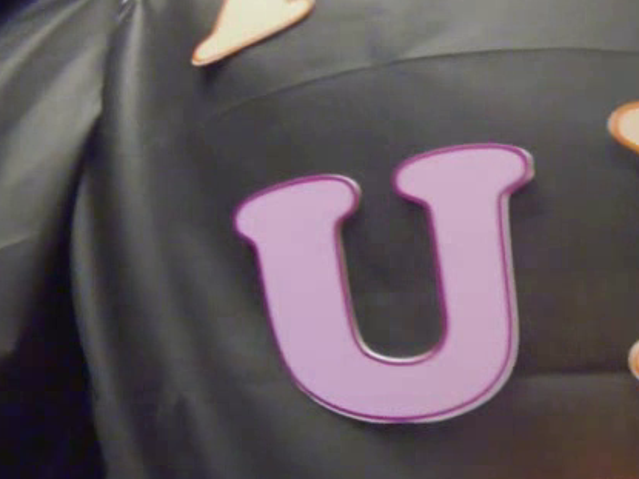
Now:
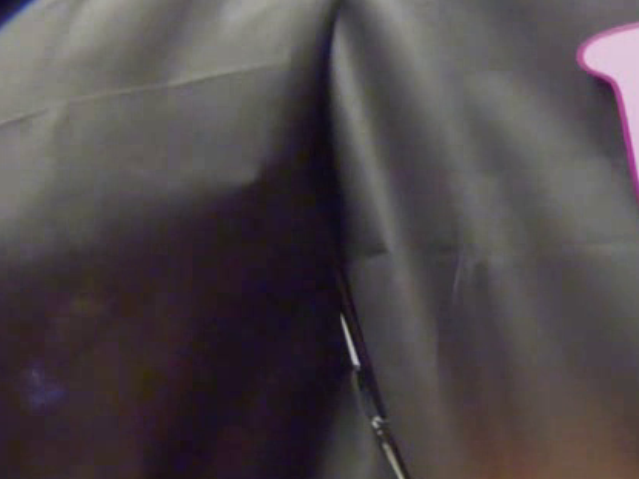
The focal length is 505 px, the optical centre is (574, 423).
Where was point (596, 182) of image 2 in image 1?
[247, 337]
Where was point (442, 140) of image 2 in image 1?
[148, 307]
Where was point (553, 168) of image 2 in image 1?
[219, 327]
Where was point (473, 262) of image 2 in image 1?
[172, 403]
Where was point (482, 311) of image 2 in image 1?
[182, 440]
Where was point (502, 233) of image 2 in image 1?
[189, 379]
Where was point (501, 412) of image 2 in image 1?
out of view
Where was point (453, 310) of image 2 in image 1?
[161, 440]
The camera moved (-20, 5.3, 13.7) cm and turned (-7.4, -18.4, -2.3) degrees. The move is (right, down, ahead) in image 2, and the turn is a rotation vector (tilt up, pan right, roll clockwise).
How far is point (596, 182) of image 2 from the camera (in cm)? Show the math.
Same point in image 1: (247, 337)
Lens distortion: too large to triangulate
Depth ≈ 37.3 cm
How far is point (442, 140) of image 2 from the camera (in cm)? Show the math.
Same point in image 1: (148, 307)
Lens distortion: too large to triangulate
Depth ≈ 34.5 cm
